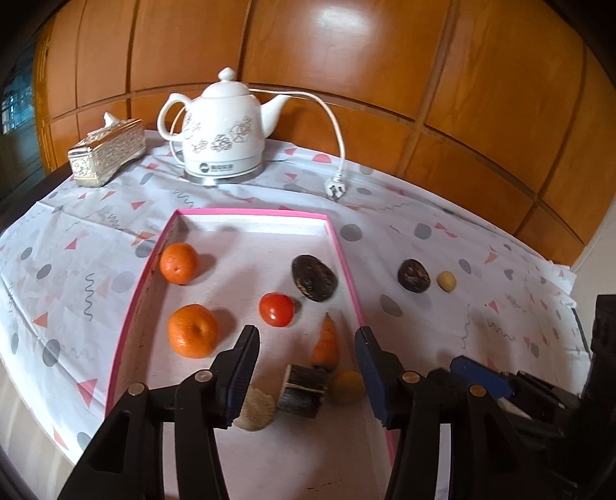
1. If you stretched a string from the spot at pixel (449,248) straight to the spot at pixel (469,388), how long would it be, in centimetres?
About 34.8 centimetres
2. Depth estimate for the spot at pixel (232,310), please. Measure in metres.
About 0.200 metres
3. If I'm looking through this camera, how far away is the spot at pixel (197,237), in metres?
About 0.257 metres
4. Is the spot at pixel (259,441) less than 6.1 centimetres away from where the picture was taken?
No
